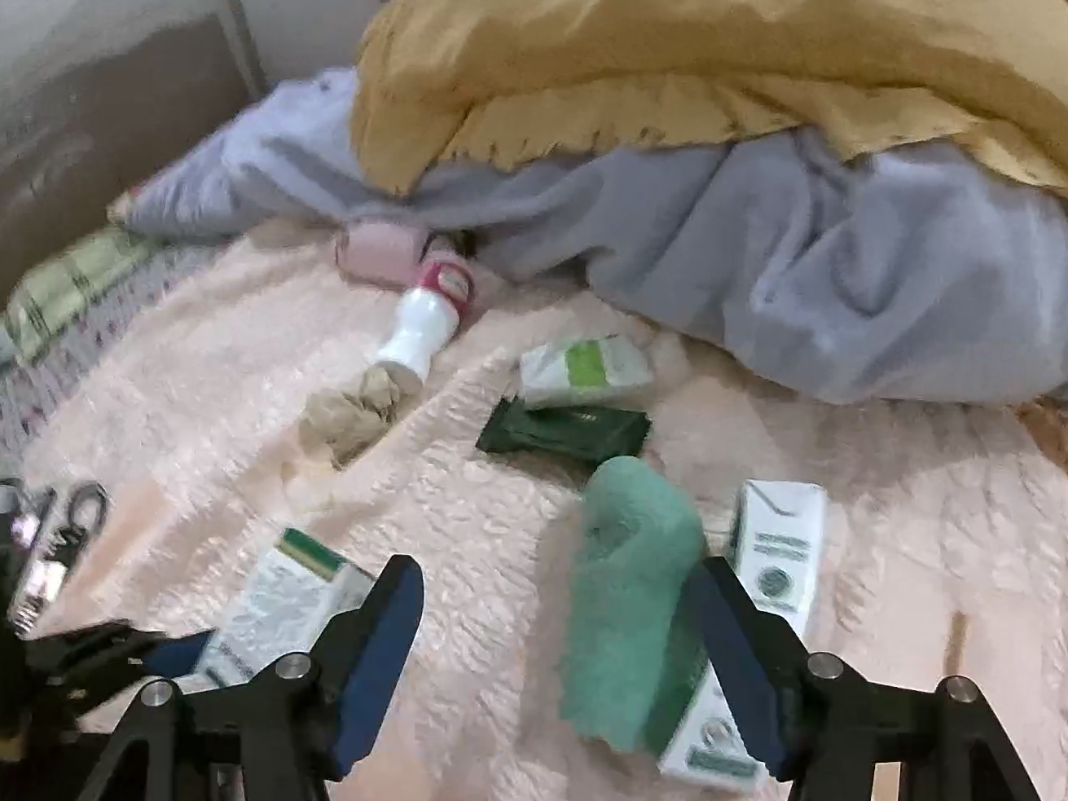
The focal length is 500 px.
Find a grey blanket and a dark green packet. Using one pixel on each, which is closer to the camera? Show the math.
Grey blanket: pixel (904, 272), depth ~ 16.3 cm
Dark green packet: pixel (592, 434), depth ~ 27.2 cm
Comparison: 16.3 < 27.2
Answer: grey blanket
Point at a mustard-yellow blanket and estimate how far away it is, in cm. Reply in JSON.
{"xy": [506, 63], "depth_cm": 26.8}
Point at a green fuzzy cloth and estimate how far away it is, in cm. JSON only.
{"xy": [633, 658], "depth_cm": 16.8}
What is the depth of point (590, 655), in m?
0.174
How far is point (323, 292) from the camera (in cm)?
46.2
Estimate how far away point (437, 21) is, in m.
0.279
